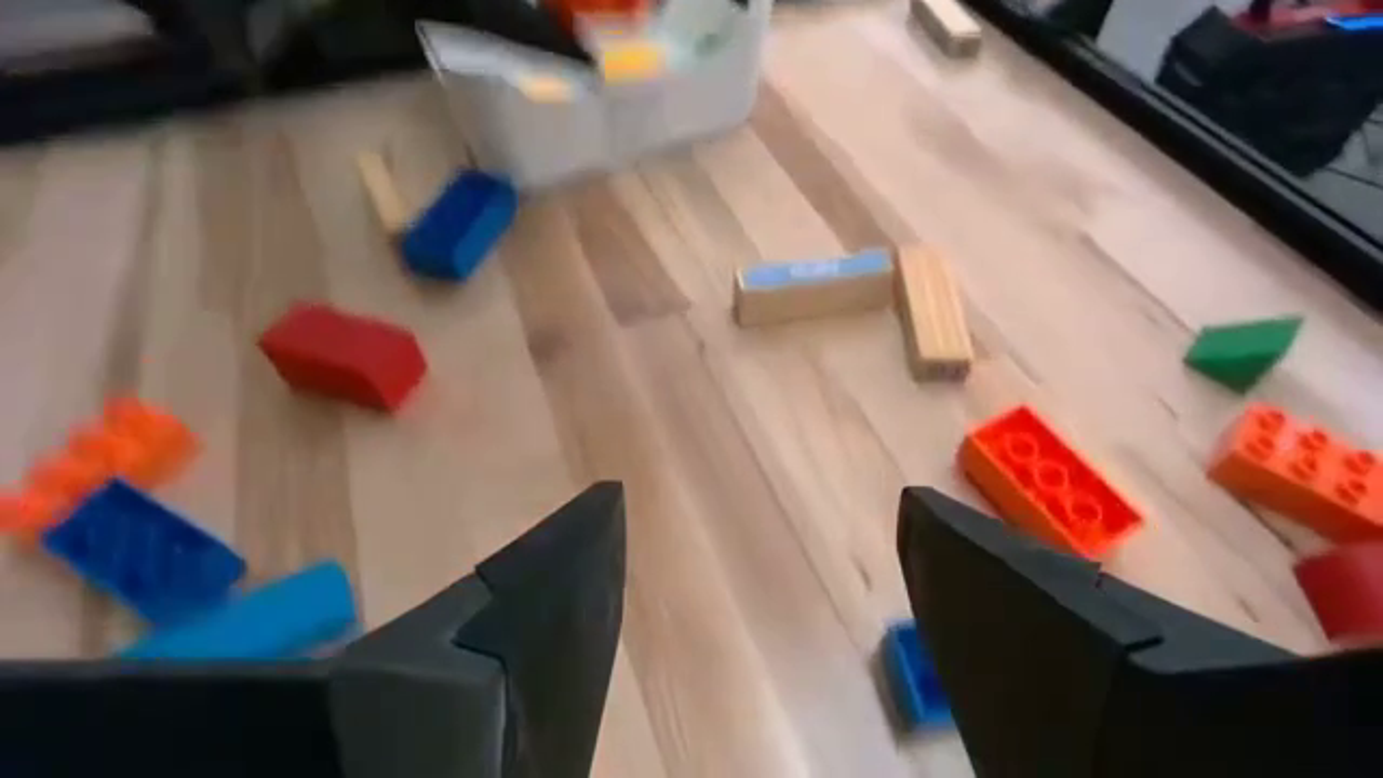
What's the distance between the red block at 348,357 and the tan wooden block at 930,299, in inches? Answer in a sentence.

Between the red block at 348,357 and the tan wooden block at 930,299, the distance is 10.4 inches.

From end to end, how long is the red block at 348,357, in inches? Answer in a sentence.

The physical length of the red block at 348,357 comes to roughly 2.6 inches.

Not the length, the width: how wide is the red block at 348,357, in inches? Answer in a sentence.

The real width of the red block at 348,357 is roughly 1.5 inches.

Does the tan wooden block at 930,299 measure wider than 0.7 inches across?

yes

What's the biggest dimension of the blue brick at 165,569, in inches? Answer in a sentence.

The real-world length of the blue brick at 165,569 comes to approximately 2.6 inches.

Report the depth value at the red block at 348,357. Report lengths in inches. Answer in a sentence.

The range from the camera to the red block at 348,357 is 11.6 inches.

